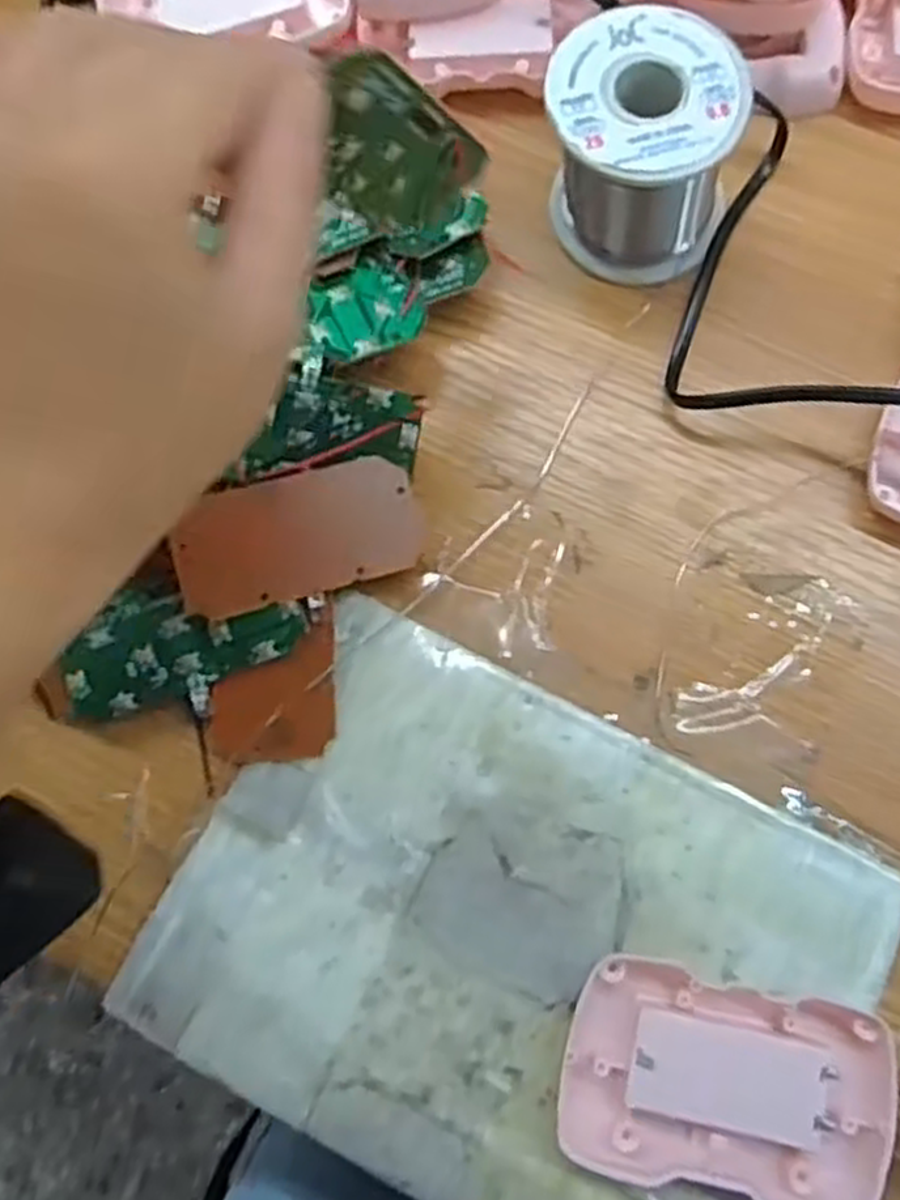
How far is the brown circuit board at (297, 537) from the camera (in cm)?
31.0
